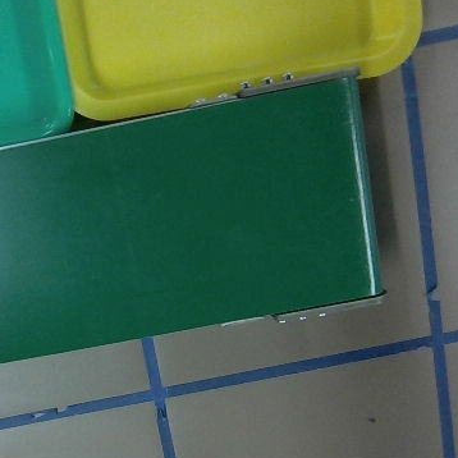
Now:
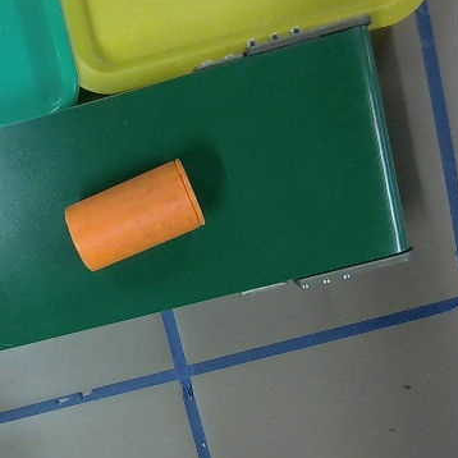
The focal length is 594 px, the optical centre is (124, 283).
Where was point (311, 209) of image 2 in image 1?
[292, 249]
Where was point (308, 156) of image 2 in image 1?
[293, 198]
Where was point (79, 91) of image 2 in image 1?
[74, 116]
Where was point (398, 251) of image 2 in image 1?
[372, 294]
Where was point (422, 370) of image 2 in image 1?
[387, 404]
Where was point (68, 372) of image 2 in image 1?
[44, 389]
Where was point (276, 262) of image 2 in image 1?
[256, 298]
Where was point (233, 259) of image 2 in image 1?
[214, 292]
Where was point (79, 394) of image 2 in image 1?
[55, 410]
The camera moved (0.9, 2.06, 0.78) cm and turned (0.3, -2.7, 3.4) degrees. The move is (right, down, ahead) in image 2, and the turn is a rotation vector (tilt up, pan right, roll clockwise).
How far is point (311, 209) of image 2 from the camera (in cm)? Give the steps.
Match in image 1: (292, 249)
Lens distortion: small
With the camera's turn undone = (292, 249) rotated by (-0.3, 2.7, -3.4) degrees = (320, 241)
Parallax in y = 241 − 209 = 32 px
Pixels from centre = 241 − 283 = -42 px
Depth = (focal length × move down − pixels from centre × move ahead) ÷ parallax = (594 × 2.06 − (-42) × 0.78) ÷ 32 = (1223.64 − (-32.76)) ÷ 32 = 1256.4 ÷ 32 = 39.3 cm
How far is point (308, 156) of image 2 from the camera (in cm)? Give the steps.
Match in image 1: (293, 198)
Lens distortion: small
With the camera's turn undone = (293, 198) rotated by (-0.3, 2.7, -3.4) degrees = (318, 189)
Parallax in y = 189 − 156 = 33 px
Pixels from centre = 189 − 283 = -94 px
Depth = (focal length × move down − pixels from centre × move ahead) ÷ parallax = (594 × 2.06 − (-94) × 0.78) ÷ 33 = (1223.64 − (-73.32)) ÷ 33 = 1296.96 ÷ 33 = 39.3 cm
